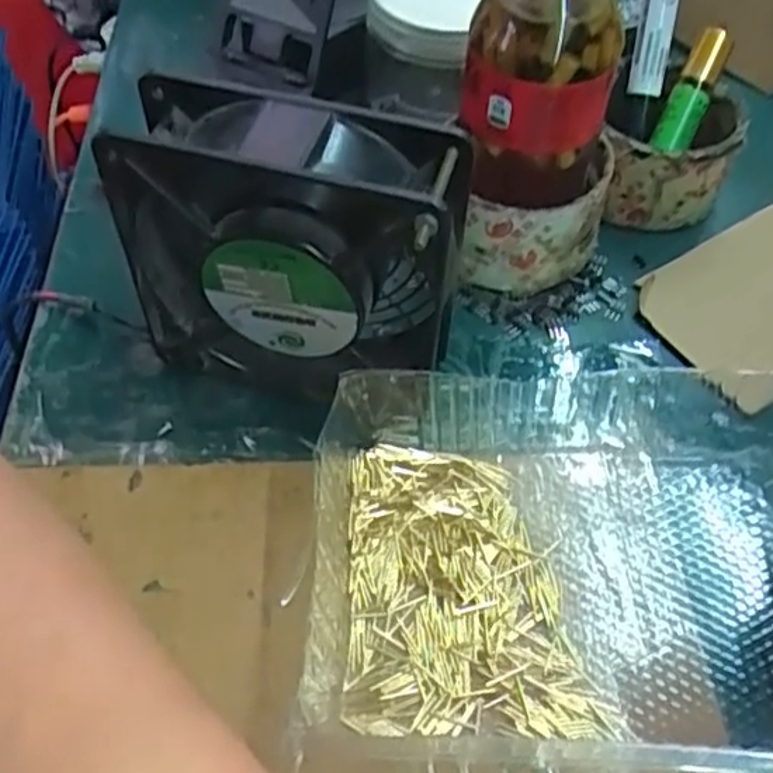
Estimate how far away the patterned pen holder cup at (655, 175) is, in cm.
40.4
